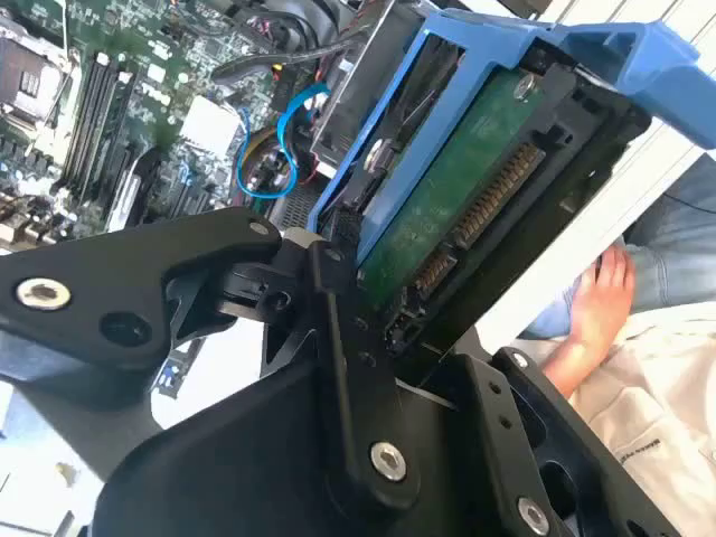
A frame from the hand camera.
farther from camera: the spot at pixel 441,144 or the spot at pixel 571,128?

The spot at pixel 441,144

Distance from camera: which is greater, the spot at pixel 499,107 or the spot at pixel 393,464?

The spot at pixel 499,107

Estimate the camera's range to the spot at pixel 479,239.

9.6 centimeters

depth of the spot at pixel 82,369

5.9 centimeters

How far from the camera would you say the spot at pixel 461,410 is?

9.1 centimeters

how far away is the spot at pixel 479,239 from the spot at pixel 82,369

7.6 centimeters

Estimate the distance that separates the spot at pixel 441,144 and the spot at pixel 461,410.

6.5 centimeters

